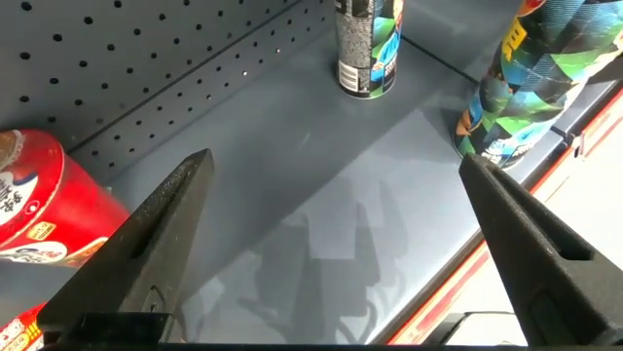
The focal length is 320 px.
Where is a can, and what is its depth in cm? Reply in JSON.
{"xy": [368, 19], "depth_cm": 26.2}
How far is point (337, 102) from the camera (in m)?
0.33
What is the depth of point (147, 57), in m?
0.26
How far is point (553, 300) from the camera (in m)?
0.08
